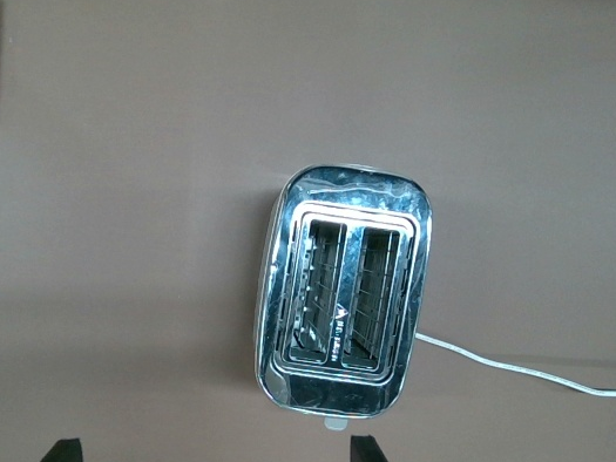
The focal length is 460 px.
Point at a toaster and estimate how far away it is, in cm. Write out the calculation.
Pixel: (346, 245)
Endpoints: (320, 414), (359, 165)
Size in the image = √((359 - 320)² + (414 - 165)²) = 252 px
Real size ≈ 24.7 cm
Depth = focal length · real size / size in the image = 460 · 24.7 / 252 = 45.1 cm
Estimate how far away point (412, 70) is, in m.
0.597
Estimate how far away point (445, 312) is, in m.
0.623
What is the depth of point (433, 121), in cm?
60.2
